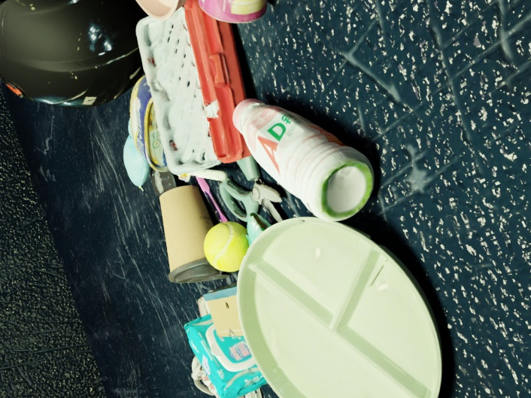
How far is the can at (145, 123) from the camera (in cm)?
99.7
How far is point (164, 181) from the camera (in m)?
1.116
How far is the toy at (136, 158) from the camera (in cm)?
116.8
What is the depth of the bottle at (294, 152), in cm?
67.3
